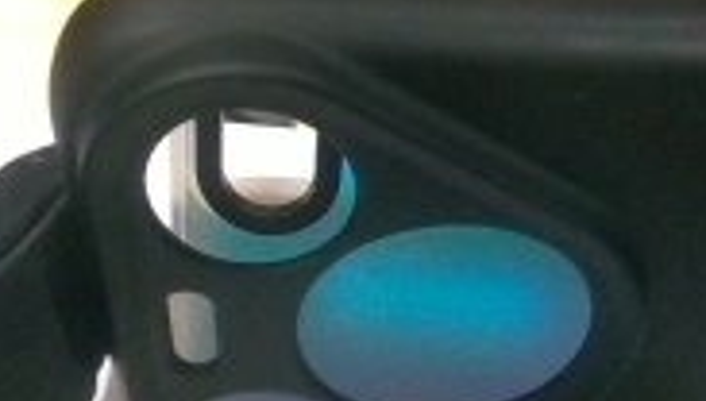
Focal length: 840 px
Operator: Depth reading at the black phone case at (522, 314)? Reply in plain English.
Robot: From the viewpoint of this photo, the black phone case at (522, 314) is 8.2 centimetres away.
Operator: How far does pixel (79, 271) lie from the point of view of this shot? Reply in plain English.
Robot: Pixel (79, 271) lies at roughly 8.4 centimetres from the camera.
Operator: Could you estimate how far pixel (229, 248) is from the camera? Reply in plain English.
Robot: Pixel (229, 248) is at a depth of 7.8 centimetres.
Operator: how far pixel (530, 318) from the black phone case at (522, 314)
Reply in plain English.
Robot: Straight-line distance, pixel (530, 318) to the black phone case at (522, 314): 0.1 centimetres.
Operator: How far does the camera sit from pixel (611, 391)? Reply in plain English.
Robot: The distance from the camera to pixel (611, 391) is 8.7 centimetres.
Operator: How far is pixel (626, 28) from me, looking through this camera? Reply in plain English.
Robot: Looking through the camera, pixel (626, 28) is about 6.8 centimetres away.
